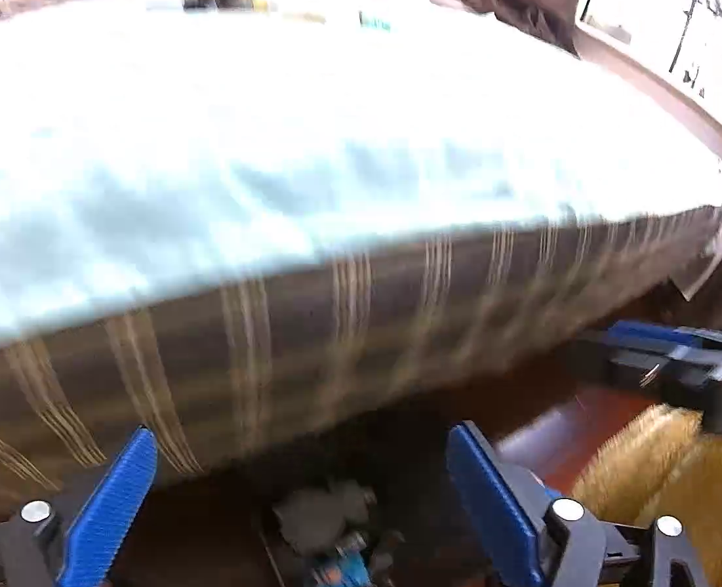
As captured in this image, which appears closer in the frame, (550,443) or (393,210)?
(393,210)

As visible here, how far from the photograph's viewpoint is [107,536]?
0.06m

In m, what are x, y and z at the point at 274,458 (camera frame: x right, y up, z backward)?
(-0.106, -0.210, -0.474)

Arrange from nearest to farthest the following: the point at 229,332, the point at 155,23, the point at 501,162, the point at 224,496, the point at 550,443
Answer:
the point at 229,332, the point at 501,162, the point at 155,23, the point at 224,496, the point at 550,443

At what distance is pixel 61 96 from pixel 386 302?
6.35 inches

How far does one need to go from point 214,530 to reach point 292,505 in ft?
0.34

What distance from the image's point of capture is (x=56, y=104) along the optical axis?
4.28 inches

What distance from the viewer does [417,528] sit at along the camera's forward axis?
1.471 ft

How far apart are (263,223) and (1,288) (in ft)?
0.30

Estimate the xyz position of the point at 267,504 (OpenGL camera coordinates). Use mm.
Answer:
(-108, -258, -436)

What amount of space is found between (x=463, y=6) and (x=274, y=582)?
173.2 cm

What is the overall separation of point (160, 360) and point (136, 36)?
206 mm

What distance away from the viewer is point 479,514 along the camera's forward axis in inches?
3.28

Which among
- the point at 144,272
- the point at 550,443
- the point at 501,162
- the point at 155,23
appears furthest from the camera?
the point at 550,443

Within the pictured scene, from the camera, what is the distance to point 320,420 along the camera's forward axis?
8.76 inches

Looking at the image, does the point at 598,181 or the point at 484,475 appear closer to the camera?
the point at 484,475

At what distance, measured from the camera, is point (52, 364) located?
10.7 cm

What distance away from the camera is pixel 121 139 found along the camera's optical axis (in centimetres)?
10.9

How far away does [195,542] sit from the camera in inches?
15.51

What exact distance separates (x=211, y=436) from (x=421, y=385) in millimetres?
134

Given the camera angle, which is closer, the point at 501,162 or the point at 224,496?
the point at 501,162

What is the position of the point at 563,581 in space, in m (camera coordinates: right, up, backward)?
(0.037, -0.047, -0.049)

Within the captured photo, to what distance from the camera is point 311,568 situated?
1.300ft
